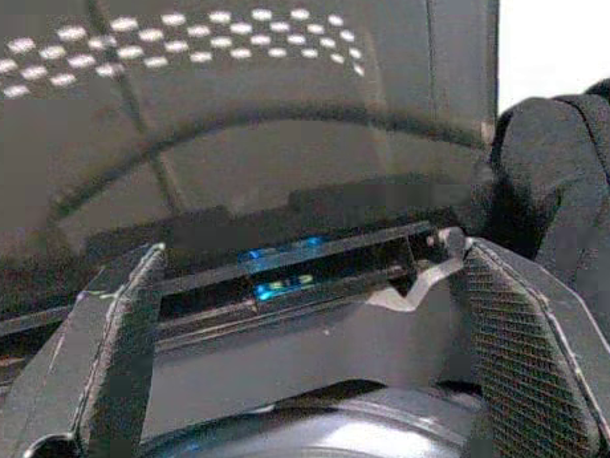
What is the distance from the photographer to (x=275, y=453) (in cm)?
40.6

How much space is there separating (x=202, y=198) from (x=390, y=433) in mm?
227

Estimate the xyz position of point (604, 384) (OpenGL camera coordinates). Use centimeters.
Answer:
(3.9, -2.0, -7.3)

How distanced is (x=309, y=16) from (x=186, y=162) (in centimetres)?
10.1

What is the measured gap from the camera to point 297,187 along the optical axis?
332mm

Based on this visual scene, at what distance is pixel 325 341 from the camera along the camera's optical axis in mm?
341

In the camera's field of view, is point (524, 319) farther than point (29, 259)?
No

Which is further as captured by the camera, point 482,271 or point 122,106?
point 122,106

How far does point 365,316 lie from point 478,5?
185mm

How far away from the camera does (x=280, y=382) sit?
1.132 feet

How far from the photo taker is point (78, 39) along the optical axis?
0.251 metres

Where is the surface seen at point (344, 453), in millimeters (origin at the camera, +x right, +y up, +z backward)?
(29, -169, -405)

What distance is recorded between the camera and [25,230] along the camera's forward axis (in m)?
0.285

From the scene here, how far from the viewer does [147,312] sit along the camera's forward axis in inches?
3.58

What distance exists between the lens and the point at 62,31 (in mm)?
248

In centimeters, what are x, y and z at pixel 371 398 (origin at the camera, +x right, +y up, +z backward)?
(4.9, -12.5, -39.9)

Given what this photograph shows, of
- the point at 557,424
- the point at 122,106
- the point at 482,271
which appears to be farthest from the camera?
the point at 122,106

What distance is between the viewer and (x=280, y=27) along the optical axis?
278 mm

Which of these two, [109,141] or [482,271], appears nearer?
[482,271]

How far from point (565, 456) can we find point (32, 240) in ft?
0.939

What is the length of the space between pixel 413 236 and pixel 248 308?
0.113 m

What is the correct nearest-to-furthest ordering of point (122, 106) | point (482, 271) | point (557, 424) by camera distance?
point (557, 424), point (482, 271), point (122, 106)

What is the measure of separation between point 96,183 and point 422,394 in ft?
0.882
